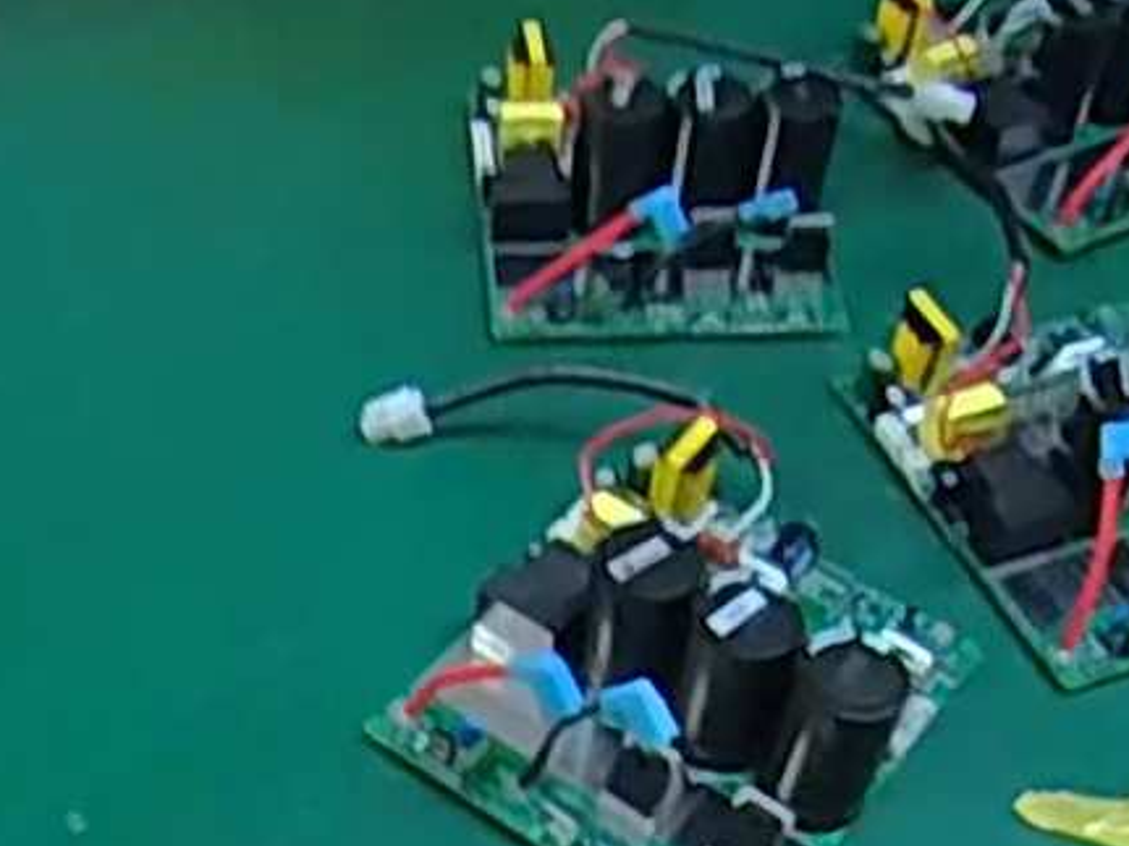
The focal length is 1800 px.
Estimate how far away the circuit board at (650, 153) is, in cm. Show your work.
Edges: (466, 145), (836, 145)
Actual size: about 13.0 cm
Size in the image = 836 - 466 = 370 px
Distance = focal length * actual size / size in the image = 1800 * 13.0 / 370 = 63.2 cm
